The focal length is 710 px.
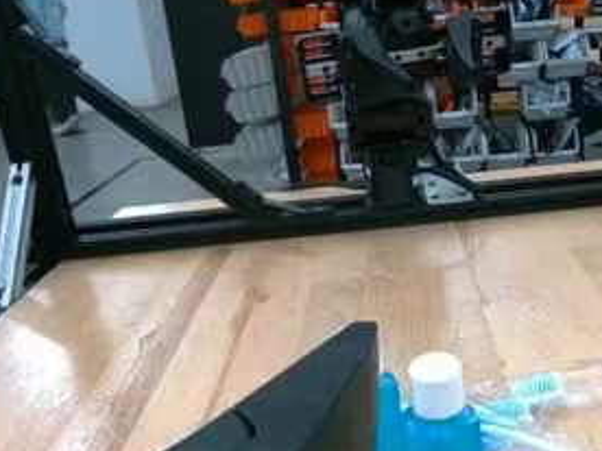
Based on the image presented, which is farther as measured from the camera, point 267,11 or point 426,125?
point 267,11

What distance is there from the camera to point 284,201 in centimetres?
83.3

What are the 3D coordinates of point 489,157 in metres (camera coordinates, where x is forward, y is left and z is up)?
(2.293, -0.630, 0.227)

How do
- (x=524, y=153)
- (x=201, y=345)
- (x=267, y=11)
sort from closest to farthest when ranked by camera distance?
(x=201, y=345)
(x=524, y=153)
(x=267, y=11)

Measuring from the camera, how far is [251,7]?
282.0 centimetres

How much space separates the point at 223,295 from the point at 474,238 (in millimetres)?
244

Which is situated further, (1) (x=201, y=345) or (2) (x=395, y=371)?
(1) (x=201, y=345)

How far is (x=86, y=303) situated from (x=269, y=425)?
629mm

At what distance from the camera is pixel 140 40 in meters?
5.39

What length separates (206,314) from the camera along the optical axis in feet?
2.00

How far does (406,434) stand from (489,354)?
6.97 inches

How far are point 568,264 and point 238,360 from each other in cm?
29.0

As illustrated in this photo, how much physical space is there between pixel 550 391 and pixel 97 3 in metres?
5.48

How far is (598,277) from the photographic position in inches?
21.69

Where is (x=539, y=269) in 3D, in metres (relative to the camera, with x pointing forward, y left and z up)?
(0.589, -0.207, -0.038)

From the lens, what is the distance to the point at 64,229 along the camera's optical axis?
2.588 ft

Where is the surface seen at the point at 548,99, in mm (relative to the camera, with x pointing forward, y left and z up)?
(2278, -832, 428)

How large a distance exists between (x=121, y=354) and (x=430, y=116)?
370 mm

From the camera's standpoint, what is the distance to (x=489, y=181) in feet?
2.78

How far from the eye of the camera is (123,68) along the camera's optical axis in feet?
17.84

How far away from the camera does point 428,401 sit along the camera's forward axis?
0.29 metres

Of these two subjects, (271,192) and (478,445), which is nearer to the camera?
(478,445)

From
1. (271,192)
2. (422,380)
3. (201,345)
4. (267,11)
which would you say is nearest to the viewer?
(422,380)
